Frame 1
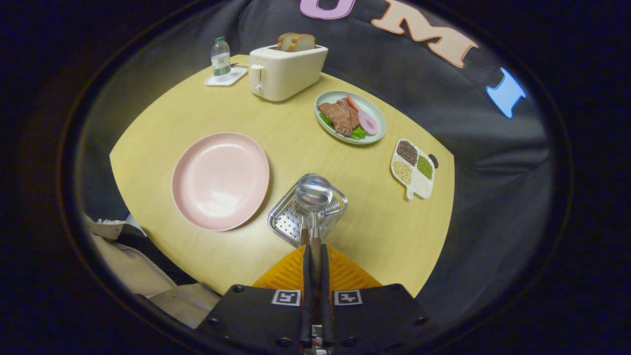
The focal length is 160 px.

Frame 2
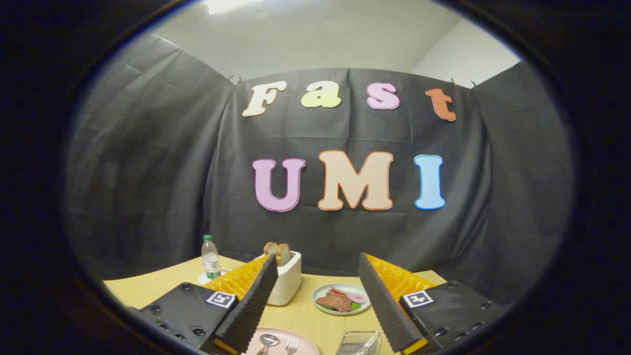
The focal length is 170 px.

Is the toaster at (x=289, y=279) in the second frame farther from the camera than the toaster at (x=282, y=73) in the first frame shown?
yes
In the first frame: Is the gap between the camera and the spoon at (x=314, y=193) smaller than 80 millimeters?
no
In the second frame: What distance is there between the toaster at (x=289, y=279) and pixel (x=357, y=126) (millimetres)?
779 millimeters
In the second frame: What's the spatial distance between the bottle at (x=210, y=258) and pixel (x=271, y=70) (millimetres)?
1510 millimeters
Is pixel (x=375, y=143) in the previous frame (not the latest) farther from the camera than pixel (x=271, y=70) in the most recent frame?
no
